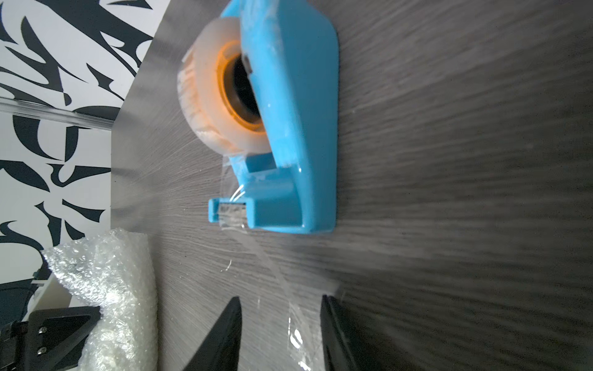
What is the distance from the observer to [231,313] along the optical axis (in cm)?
8.3

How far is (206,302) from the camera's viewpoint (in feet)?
0.629

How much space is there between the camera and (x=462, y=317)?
65 mm

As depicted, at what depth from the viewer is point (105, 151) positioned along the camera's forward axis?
30.49 inches

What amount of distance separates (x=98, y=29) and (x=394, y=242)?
570 millimetres

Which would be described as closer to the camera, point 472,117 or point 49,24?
point 472,117

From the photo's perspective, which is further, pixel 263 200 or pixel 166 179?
pixel 166 179

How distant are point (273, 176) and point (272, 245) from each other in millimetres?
54

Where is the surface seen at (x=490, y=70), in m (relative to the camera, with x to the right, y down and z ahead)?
(0.061, -0.032, 0.062)

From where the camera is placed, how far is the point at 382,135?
0.273 feet

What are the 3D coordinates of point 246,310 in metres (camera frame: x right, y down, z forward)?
(-0.028, 0.081, 0.147)

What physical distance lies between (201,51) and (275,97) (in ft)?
0.108

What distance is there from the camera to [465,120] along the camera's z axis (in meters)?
0.066

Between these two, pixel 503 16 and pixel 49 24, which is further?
pixel 49 24

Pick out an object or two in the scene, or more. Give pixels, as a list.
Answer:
- clear tape strip (272, 273)

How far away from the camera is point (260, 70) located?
0.260 ft

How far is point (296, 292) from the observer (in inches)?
4.51

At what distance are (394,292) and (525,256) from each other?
0.039 meters
